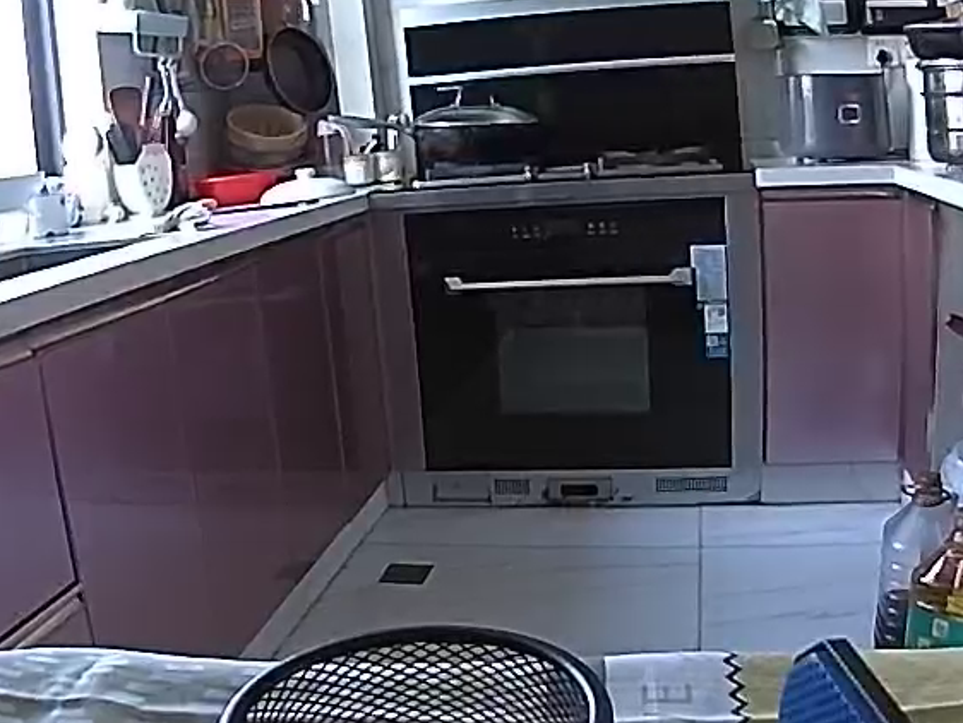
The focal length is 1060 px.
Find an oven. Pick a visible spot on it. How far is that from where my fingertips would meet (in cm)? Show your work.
Where the fingertips would meet: at (354, 660), depth ≈ 12.9 cm
Oven: at (573, 334), depth ≈ 239.1 cm
Ahead = object depth − fingertip depth = 239.1 − 12.9 = 226.2 cm
Right of the fingertips ≈ 52.3 cm
Down from the fingertips ≈ -11.8 cm
Straight-line distance = √(ahead² + right² + down²) = √(226.2² + 52.3² + (-11.8)²) = 232.5 cm
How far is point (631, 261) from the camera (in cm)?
230.3
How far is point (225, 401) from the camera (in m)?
1.750
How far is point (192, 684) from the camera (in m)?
0.406
